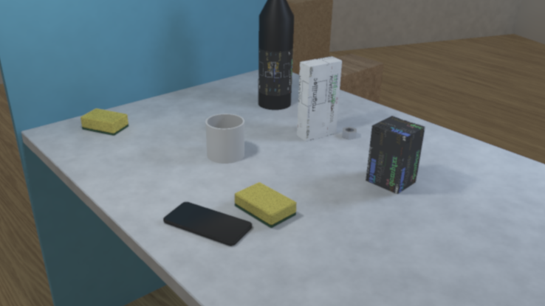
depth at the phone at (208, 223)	36 in
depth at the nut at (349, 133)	49 in
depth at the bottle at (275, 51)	52 in
